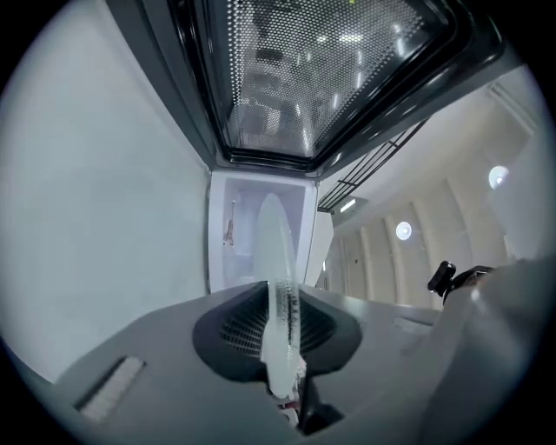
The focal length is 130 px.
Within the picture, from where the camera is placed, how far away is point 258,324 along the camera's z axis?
0.092 m

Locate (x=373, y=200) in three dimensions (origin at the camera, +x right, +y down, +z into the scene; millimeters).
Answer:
(3373, -723, 3867)

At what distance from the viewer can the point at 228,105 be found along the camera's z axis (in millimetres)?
110

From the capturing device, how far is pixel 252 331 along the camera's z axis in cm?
8.3

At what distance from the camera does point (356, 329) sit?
0.150 feet

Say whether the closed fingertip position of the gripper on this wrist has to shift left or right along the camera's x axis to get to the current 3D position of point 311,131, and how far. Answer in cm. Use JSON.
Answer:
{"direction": "right", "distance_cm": 3.9}

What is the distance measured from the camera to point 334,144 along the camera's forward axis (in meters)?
0.159

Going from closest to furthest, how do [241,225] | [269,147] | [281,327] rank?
[281,327] < [269,147] < [241,225]

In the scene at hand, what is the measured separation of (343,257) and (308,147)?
6.779m

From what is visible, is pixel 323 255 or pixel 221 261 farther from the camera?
pixel 323 255

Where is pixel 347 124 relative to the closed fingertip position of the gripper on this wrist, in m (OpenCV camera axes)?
(0.076, -0.166, 0.011)

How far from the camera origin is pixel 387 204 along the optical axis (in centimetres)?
383.4

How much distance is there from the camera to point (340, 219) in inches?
200.66

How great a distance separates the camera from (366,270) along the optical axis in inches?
180.63

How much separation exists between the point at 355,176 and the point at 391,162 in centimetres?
100.5

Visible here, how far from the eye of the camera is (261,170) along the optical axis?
0.242 metres

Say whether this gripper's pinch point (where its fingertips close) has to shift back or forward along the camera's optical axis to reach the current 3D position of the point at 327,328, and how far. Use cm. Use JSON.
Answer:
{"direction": "back", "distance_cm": 5.2}

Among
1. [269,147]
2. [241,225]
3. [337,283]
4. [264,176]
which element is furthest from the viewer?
[337,283]

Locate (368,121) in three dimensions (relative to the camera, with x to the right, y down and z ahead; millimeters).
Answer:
(96, -102, 97)

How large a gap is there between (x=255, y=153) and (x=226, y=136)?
0.059 metres

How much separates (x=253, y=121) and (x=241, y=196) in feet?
1.285

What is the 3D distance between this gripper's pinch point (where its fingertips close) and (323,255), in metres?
4.129

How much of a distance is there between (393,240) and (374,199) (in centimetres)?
168.5

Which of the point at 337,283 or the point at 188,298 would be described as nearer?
the point at 188,298

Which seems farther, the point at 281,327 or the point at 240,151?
the point at 240,151

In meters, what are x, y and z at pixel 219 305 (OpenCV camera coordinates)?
(-0.035, 0.053, 0.071)

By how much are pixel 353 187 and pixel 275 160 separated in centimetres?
406.7
